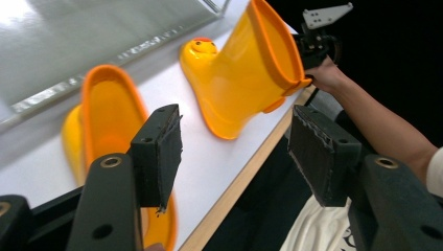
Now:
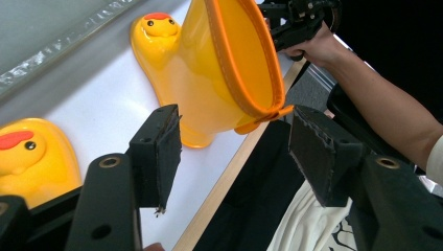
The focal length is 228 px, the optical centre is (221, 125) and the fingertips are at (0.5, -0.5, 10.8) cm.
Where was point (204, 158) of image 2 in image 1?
[230, 150]
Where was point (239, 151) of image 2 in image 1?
[259, 151]
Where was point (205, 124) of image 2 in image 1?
[236, 115]
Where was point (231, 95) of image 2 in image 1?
[268, 73]
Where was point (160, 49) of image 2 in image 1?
[203, 62]
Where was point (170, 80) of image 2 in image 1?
[209, 83]
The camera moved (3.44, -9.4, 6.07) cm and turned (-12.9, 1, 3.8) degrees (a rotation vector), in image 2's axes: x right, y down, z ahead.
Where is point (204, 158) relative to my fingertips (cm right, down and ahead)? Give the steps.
Match in image 1: (230, 150)
Lens distortion: small
Corrected for the turn = (230, 150) rotated by (12.9, -1, -3.8) degrees = (226, 98)
Shift in y = 98 - 158 = -60 px
Pixels from centre = 98 - 125 = -27 px
Depth = (focal length * move down - pixels from centre * move ahead) / shift = (228 * (-9.4) - (-27) * 6.07) / (-60) = (-2143.2 - (-163.89)) / (-60) = -1979.31 / (-60) = 33.0 cm
Right of the camera = (x - centre x) * depth / focal length = (204 - 221) * 33.0 / 228 = -2.5 cm
Down from the camera = (y - centre y) * depth / focal length = (158 - 125) * 33.0 / 228 = 4.8 cm
Offset = (right, down, depth) - fingertips = (-2.5, 4.8, 33.0) - (0.5, -0.5, 10.8) = (-3.0, 5.3, 22.2) cm
If I closed now, would that point be between the fingertips? no
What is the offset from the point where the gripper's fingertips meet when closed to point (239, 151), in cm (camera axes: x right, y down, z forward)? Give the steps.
Match in image 1: (259, 151)
Lens distortion: small
Corrected for the turn = (259, 151) rotated by (12.9, -1, -3.8) degrees = (255, 97)
Shift in y = 97 - 151 = -54 px
Pixels from centre = 97 - 125 = -28 px
Depth = (focal length * move down - pixels from centre * move ahead) / shift = (228 * (-9.4) - (-28) * 6.07) / (-54) = (-2143.2 - (-169.96)) / (-54) = -1973.24 / (-54) = 36.5 cm
Right of the camera = (x - centre x) * depth / focal length = (239 - 221) * 36.5 / 228 = 2.9 cm
Down from the camera = (y - centre y) * depth / focal length = (151 - 125) * 36.5 / 228 = 4.2 cm
Offset = (right, down, depth) - fingertips = (2.9, 4.2, 36.5) - (0.5, -0.5, 10.8) = (2.4, 4.7, 25.7) cm
If I closed now, would that point be between the fingertips? no
